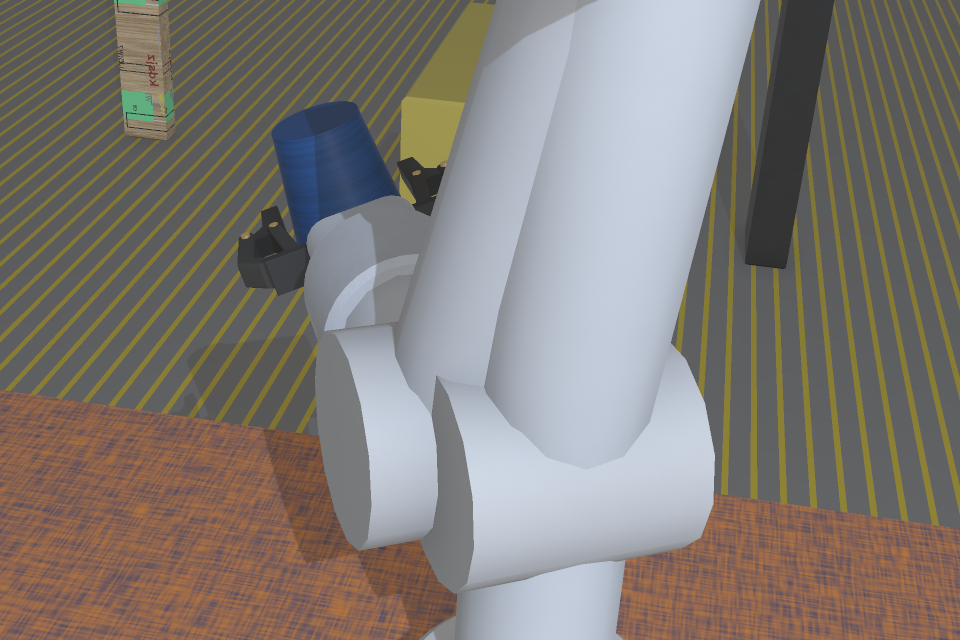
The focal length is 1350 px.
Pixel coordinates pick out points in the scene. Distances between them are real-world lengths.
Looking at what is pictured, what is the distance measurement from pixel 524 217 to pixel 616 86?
55mm

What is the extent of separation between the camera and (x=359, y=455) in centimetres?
45.2

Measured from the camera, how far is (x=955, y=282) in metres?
2.385

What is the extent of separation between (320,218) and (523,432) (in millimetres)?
299

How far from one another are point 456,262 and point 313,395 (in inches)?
61.82

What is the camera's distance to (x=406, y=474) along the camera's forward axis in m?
0.446

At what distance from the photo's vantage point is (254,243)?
670 millimetres

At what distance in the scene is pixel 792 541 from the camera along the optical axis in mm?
661

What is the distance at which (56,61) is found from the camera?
10.384ft

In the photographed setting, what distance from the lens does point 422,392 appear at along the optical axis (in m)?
0.445

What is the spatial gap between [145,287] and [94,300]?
88 millimetres

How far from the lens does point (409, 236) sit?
55.6 cm

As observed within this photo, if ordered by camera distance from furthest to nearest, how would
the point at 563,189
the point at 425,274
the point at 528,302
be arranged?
the point at 425,274 → the point at 528,302 → the point at 563,189

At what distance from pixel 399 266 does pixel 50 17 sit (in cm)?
320.4

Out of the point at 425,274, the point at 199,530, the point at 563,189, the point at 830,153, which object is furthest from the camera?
the point at 830,153

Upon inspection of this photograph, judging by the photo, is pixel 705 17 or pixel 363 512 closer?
pixel 705 17

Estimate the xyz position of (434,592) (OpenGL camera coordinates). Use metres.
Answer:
(-0.021, -0.124, -0.615)

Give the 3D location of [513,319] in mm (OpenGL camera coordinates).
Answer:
(10, 0, -404)

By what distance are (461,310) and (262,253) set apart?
0.933 feet

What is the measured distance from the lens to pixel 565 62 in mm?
347

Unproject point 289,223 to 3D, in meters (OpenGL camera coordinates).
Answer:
(-0.348, 0.176, -2.457)

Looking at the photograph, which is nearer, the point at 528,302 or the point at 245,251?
the point at 528,302

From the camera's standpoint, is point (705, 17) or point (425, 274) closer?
point (705, 17)
